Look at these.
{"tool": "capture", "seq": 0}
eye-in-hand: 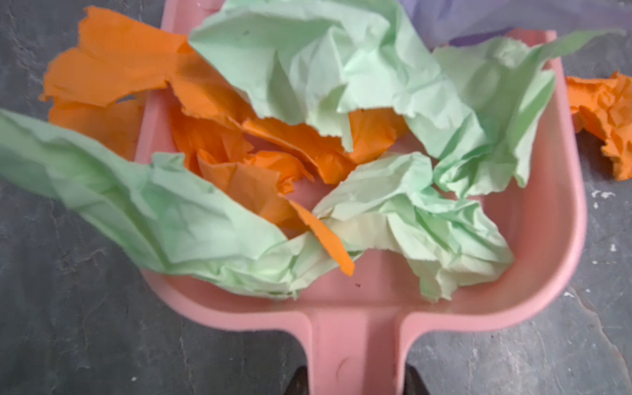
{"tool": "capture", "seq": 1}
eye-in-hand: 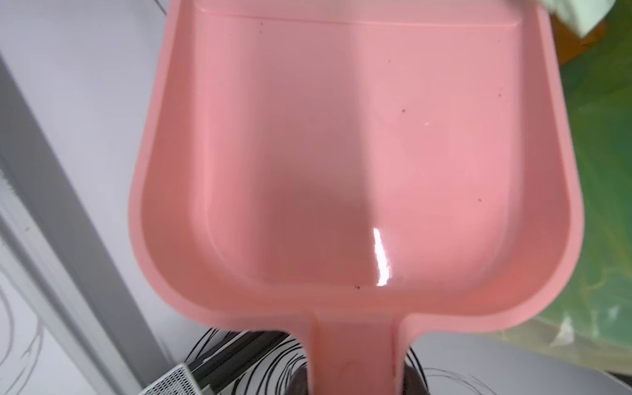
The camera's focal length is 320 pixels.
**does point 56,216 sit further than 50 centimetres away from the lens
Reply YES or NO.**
NO

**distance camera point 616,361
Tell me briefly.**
The depth of point 616,361 is 9 centimetres.

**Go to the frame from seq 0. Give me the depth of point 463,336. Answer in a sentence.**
Judging by eye, point 463,336 is 14 centimetres from the camera.

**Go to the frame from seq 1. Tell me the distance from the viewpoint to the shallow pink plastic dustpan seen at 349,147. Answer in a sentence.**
The distance between the lens and the shallow pink plastic dustpan seen at 349,147 is 13 centimetres.

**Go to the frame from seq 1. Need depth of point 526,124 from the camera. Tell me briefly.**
The distance from the camera to point 526,124 is 11 centimetres.

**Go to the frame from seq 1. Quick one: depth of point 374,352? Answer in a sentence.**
The distance between the camera and point 374,352 comes out to 7 centimetres.

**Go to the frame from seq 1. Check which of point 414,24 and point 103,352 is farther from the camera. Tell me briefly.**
For point 414,24 versus point 103,352, the deeper object is point 103,352.

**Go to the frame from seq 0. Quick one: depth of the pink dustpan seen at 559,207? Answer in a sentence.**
The camera depth at the pink dustpan seen at 559,207 is 9 centimetres.

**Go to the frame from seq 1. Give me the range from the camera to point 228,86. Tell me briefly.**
From the lens, point 228,86 is about 13 centimetres away.

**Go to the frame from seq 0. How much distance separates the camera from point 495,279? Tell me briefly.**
The camera sees point 495,279 at a depth of 10 centimetres.

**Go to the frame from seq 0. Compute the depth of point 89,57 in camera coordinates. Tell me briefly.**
The depth of point 89,57 is 10 centimetres.

